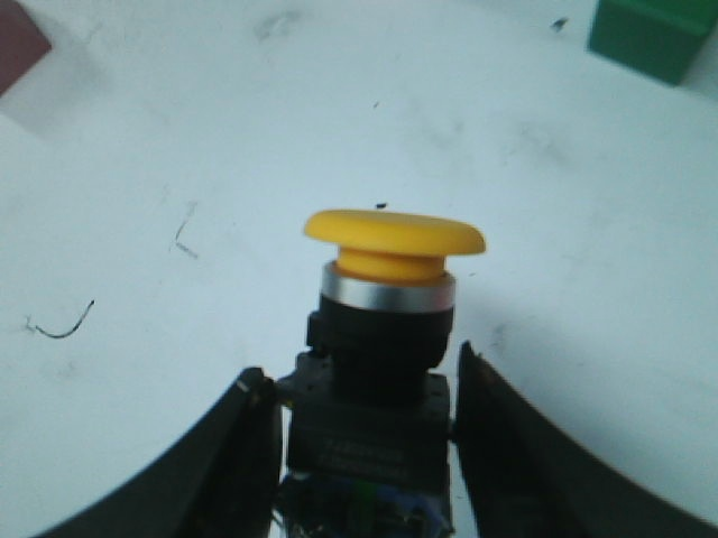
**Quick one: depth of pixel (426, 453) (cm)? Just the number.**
9.8

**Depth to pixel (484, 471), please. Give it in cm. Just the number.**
7.4

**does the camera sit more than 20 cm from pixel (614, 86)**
yes

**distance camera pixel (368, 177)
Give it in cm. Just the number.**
30.0

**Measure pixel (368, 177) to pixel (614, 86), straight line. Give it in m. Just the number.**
0.131

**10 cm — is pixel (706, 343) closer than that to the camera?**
no

